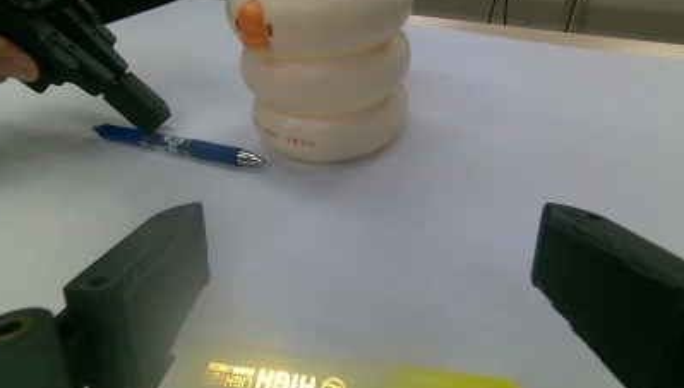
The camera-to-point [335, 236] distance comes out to 7.3 inches.
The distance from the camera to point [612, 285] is 2.8 inches.
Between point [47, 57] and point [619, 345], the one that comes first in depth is point [619, 345].
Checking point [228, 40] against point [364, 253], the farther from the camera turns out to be point [228, 40].
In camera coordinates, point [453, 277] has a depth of 6.4 inches.
